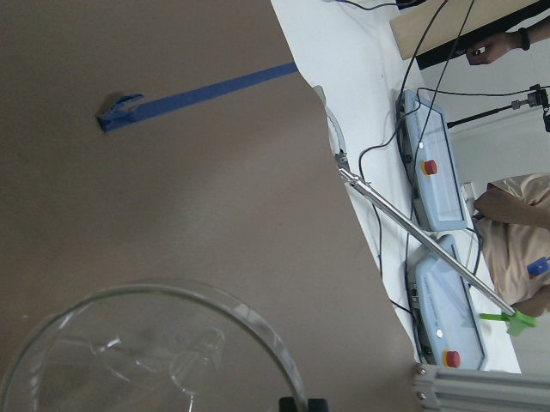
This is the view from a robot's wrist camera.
Q1. how far away is pixel 70,21 from the camera in this shot
Report lengths in cm.
A1. 23.3 cm

Q2. Quick one: pixel 47,165 or pixel 246,234, which is farther out from the camera?
A2. Pixel 246,234

Q3. i need the depth for pixel 110,97
Report lengths in cm.
A3. 24.4 cm

Q4. what is distance of pixel 437,334 to the camera
Report lengths in cm.
A4. 70.5 cm

Q5. I need the actual distance from pixel 168,134 to pixel 362,276, not the on-screen one. Report lengths in cm.
A5. 25.1 cm

Q6. Tell me the distance from the viewpoint to pixel 168,134. Report lengths in cm.
A6. 27.1 cm

Q7. what depth is pixel 362,276 at
Report lengths in cm.
A7. 41.7 cm

Q8. Could you work out the distance between pixel 437,334 and pixel 47,165 in cm?
A8. 68.7 cm

